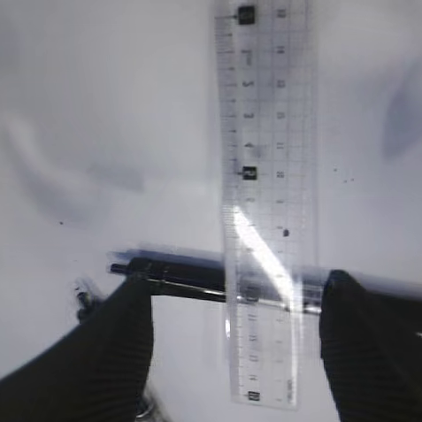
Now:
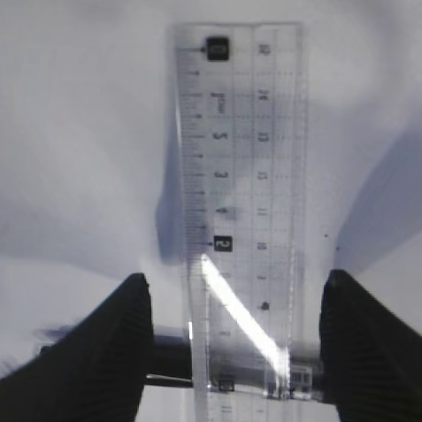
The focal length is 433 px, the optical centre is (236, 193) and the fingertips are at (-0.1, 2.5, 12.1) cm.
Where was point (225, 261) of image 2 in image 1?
[251, 188]
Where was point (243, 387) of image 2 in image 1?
[266, 299]
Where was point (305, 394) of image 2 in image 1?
[317, 307]
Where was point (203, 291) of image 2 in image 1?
[233, 213]
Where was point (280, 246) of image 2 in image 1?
[294, 175]
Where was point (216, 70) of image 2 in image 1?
[245, 31]
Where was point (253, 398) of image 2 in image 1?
[273, 309]
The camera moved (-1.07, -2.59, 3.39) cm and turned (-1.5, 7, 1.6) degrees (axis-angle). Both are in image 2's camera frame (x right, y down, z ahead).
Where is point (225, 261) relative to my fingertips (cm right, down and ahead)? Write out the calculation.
Match in image 1: (251, 188)
Lens distortion: small
Corrected for the turn = (251, 188) rotated by (1.5, -7, -1.6) degrees = (198, 177)
Parallax in y = 177 − 261 = -84 px
Pixels from centre = 177 − 193 = -16 px
Depth = (focal length × move down − pixels from centre × move ahead) ÷ parallax = (433 × (-2.59) − (-16) × 3.39) ÷ (-84) = (-1121.47 − (-54.24)) ÷ (-84) = -1067.23 ÷ (-84) = 12.7 cm
Right of the camera = (x − centre x) × depth ÷ focal length = (225 − 236) × 12.7 ÷ 433 = -0.3 cm
Down from the camera = (y − centre y) × depth ÷ focal length = (261 − 193) × 12.7 ÷ 433 = 2.0 cm
Offset = (right, down, depth) − fingertips = (-0.3, 2.0, 12.7) − (-0.1, 2.5, 12.1) = (-0.2, -0.5, 0.6) cm
Between the fingers? maybe
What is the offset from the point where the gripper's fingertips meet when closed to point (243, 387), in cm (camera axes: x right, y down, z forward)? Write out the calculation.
Match in image 1: (266, 299)
Lens distortion: small
Corrected for the turn = (266, 299) rotated by (1.5, -7, -1.6) degrees = (216, 287)
Parallax in y = 287 − 387 = -100 px
Pixels from centre = 287 − 193 = 94 px
Depth = (focal length × move down − pixels from centre × move ahead) ÷ parallax = (433 × (-2.59) − 94 × 3.39) ÷ (-100) = (-1121.47 − 318.66) ÷ (-100) = -1440.13 ÷ (-100) = 14.4 cm
Right of the camera = (x − centre x) × depth ÷ focal length = (243 − 236) × 14.4 ÷ 433 = 0.2 cm
Down from the camera = (y − centre y) × depth ÷ focal length = (387 − 193) × 14.4 ÷ 433 = 6.5 cm
Offset = (right, down, depth) − fingertips = (0.2, 6.5, 14.4) − (-0.1, 2.5, 12.1) = (0.3, 4.0, 2.3) cm
Between the fingers? no
